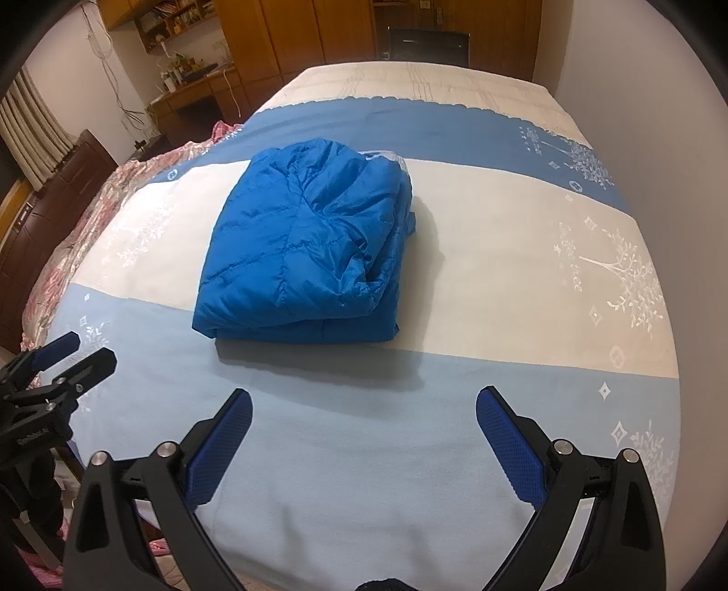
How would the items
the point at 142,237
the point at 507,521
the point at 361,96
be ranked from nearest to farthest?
the point at 507,521, the point at 142,237, the point at 361,96

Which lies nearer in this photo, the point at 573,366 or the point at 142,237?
the point at 573,366

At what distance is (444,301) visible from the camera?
1.026 feet

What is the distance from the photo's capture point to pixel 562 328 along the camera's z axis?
28.0 centimetres

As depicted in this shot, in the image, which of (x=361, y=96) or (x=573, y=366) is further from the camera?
(x=361, y=96)

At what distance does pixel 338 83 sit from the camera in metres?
0.668

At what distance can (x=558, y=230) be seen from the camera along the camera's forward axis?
346 mm

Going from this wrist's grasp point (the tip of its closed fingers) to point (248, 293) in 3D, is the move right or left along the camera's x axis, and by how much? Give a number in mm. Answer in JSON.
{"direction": "left", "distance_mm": 110}

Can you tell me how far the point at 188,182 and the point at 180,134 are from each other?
7.681 ft

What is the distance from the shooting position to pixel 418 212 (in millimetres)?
378

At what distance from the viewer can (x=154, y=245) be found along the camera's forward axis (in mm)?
429

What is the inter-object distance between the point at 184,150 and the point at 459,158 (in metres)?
1.704

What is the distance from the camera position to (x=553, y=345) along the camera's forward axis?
0.273m

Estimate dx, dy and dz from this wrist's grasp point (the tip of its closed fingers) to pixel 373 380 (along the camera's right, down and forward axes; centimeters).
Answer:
(0.8, 3.8, 15.2)

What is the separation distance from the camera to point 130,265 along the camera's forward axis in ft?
1.380

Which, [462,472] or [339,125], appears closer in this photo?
[462,472]

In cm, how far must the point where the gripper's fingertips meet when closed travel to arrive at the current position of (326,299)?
11.8

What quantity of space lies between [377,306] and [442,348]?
85mm

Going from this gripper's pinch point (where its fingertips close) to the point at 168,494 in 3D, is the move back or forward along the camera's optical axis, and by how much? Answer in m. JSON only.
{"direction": "back", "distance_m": 0.082}

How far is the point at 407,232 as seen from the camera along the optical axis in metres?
0.338

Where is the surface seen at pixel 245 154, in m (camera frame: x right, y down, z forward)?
(-0.262, -0.338, 0.508)

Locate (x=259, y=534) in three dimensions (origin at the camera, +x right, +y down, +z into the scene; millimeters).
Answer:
(-112, 242, 210)

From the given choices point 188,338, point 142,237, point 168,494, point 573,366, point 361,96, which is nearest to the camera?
point 168,494

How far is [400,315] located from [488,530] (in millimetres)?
260

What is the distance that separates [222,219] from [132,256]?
34.2 centimetres

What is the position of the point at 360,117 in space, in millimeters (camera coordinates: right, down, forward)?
(-9, -435, 529)

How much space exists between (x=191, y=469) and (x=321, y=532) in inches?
9.10
